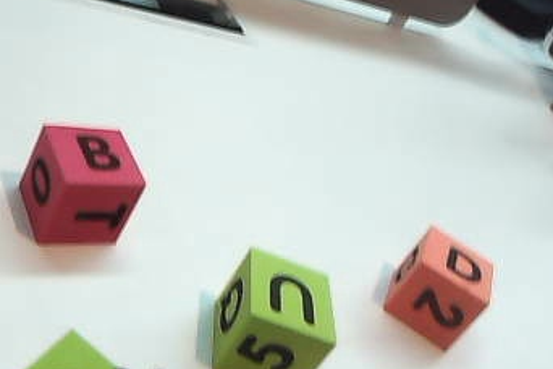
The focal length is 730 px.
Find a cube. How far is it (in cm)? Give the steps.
Location: (81, 185)
Edges: (82, 128), (82, 241)
Size in pixels = 241 - 128 = 113 px
Physical size: about 6.6 cm
Depth = focal length * physical size / size in pixels = 730 * 6.6 / 113 = 42.6 cm
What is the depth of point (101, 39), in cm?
64.7
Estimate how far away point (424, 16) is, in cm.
104.0
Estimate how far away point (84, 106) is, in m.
0.55
